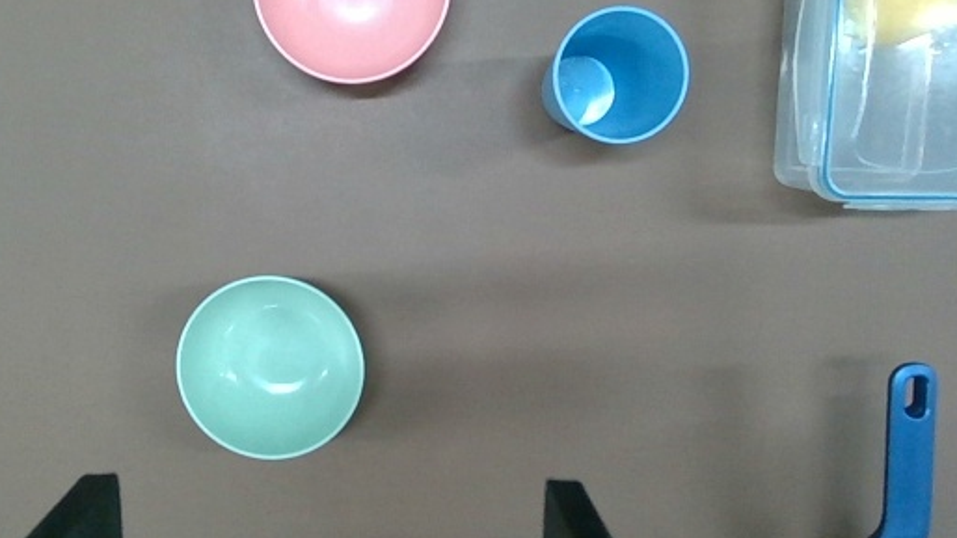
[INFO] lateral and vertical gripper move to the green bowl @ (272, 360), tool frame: Left by 7.4 centimetres / down by 8.7 centimetres
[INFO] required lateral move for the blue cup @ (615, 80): Right
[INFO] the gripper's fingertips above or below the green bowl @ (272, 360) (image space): Below
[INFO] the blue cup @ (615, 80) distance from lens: 53.1 centimetres
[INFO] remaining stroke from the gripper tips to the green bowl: 39.3 centimetres
